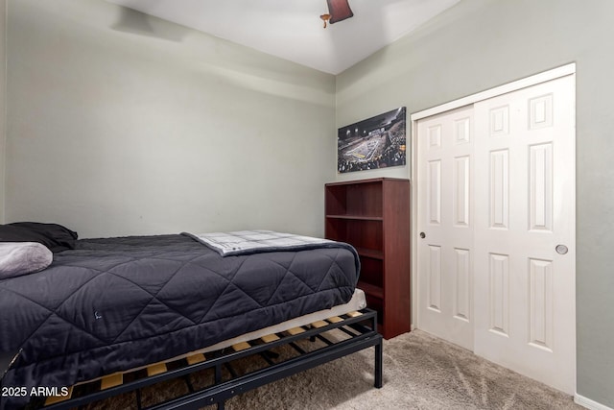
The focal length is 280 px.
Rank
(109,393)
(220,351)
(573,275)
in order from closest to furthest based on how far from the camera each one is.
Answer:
(109,393)
(220,351)
(573,275)

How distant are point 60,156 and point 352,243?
2.71 meters

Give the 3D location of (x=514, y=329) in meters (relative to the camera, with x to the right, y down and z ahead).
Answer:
(1.43, 0.86, 1.96)

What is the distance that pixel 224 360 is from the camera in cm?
129

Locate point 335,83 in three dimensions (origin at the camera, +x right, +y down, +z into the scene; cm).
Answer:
(35, -151, 350)

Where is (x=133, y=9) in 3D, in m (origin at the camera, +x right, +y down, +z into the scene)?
(-1.45, -1.64, 2.38)

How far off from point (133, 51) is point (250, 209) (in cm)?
169

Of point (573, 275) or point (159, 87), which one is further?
point (159, 87)

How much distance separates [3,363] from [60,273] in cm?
43

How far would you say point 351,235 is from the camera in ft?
10.6

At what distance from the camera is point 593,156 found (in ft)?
5.26

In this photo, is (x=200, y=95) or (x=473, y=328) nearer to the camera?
(x=473, y=328)

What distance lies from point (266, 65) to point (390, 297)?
8.63ft

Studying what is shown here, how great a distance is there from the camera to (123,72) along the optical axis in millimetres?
2324

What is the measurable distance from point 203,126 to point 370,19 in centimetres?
176

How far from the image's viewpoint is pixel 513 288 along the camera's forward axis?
197 centimetres

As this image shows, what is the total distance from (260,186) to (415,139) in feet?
5.23

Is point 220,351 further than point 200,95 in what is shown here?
No

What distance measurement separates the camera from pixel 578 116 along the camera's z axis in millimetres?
1655

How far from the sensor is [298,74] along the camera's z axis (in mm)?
3236

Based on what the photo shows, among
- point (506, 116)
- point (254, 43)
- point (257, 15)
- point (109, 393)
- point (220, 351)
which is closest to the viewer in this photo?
point (109, 393)

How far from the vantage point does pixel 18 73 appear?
200cm

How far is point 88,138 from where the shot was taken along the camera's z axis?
7.22 ft
